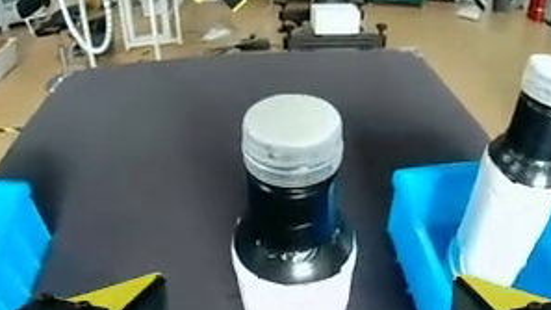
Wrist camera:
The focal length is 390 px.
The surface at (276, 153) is nineteen centimetres above the table.
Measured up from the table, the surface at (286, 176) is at eighteen centimetres.
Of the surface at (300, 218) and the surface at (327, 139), the surface at (300, 218) is lower.
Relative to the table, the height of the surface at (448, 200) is four centimetres.
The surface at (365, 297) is zero centimetres above the table.
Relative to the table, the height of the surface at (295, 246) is fourteen centimetres.
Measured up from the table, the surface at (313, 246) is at fourteen centimetres.
